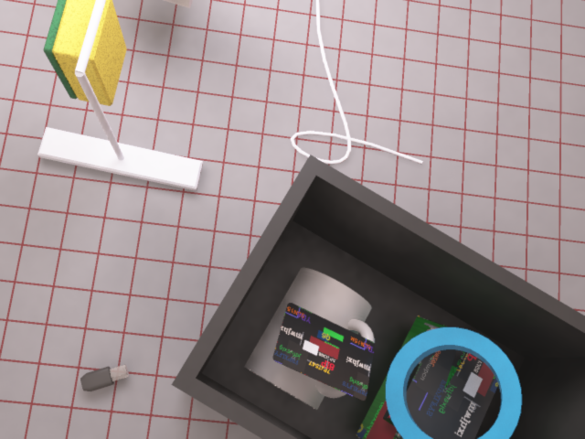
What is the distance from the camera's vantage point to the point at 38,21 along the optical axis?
0.676m

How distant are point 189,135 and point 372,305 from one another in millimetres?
257

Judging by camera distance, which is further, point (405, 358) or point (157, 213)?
point (157, 213)

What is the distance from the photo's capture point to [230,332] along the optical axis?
2.055 ft

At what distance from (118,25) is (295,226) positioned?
259 mm

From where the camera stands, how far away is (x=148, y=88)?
2.210ft

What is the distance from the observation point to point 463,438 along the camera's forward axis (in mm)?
537

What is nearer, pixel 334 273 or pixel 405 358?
pixel 405 358

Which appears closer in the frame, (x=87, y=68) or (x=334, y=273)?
(x=87, y=68)

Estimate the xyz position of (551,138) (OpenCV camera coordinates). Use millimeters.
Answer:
(289, -90, 713)

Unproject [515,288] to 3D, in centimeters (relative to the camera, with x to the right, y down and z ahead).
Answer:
(17.2, 5.3, 49.3)

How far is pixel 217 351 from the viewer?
62.1cm

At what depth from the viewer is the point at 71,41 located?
18.45 inches

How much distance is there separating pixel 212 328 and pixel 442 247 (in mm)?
186

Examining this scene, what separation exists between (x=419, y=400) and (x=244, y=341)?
180 mm

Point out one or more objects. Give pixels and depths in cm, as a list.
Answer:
- box (452, 402): 54.4 cm

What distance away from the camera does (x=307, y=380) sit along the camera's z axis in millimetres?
552

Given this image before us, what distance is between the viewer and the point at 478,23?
2.408ft
